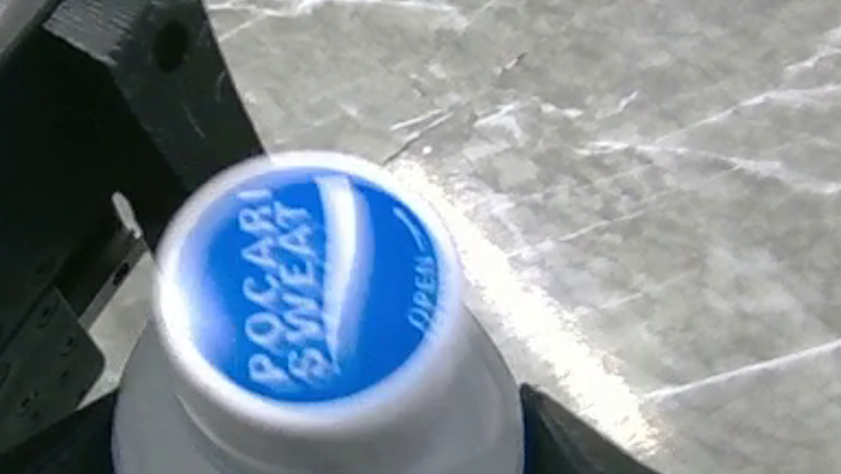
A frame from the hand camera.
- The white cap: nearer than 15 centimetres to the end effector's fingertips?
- Yes
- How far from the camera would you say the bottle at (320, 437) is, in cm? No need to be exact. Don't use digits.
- Eight centimetres
